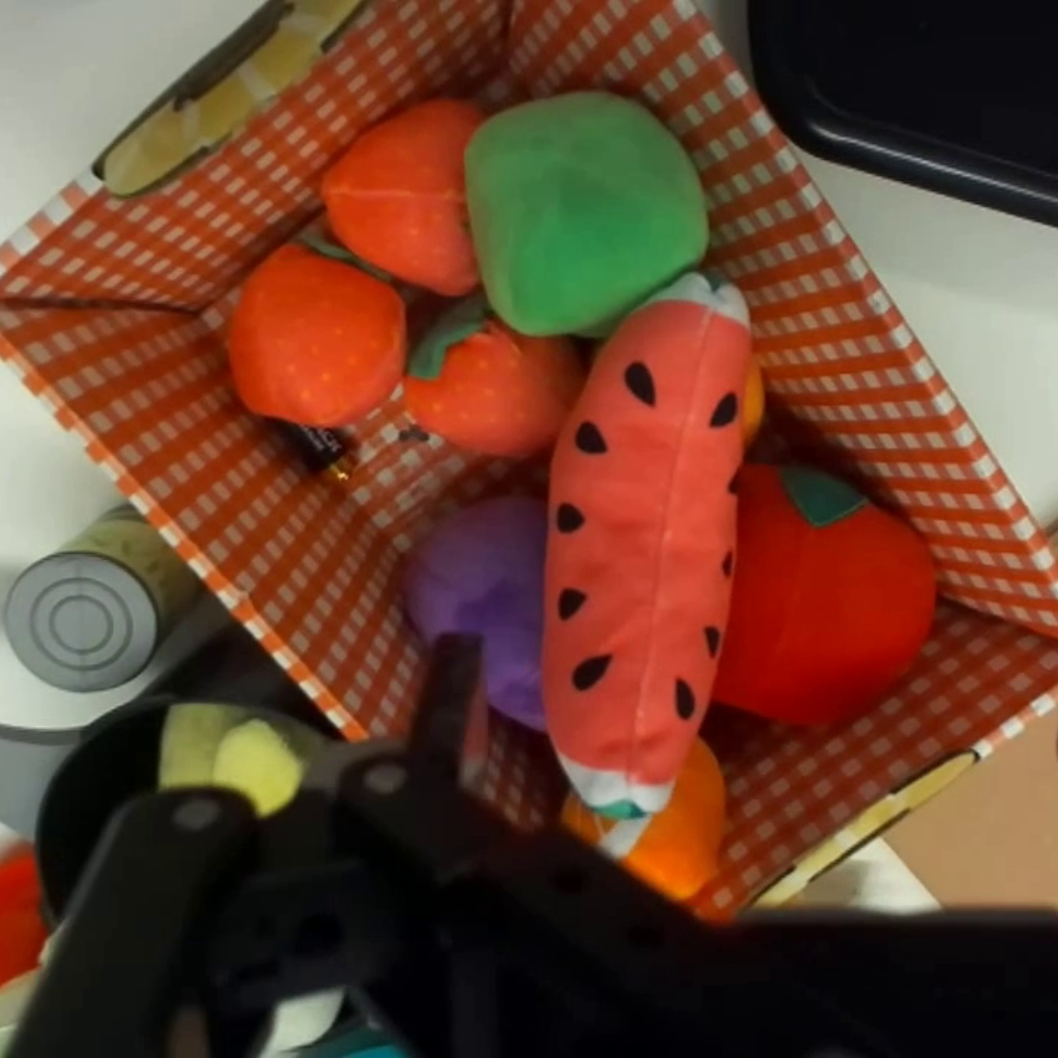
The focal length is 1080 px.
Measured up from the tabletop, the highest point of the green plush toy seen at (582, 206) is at 9.0 centimeters.
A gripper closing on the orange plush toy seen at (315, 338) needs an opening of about 4.9 centimeters.
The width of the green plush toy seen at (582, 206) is 5.9 centimeters.
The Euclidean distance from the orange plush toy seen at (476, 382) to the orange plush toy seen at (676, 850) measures 14.5 centimeters.
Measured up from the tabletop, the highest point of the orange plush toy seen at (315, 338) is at 5.6 centimeters.
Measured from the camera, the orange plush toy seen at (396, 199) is 29.4 centimeters away.
